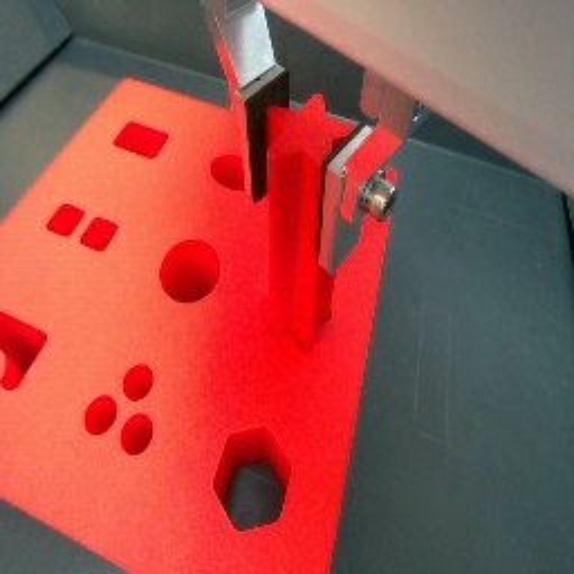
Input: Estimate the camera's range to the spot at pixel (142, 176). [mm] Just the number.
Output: 240
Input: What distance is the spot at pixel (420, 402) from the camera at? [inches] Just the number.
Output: 9
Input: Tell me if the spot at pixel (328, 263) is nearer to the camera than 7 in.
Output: yes
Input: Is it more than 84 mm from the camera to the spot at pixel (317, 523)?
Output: yes
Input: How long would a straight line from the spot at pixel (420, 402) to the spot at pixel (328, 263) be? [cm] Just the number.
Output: 15
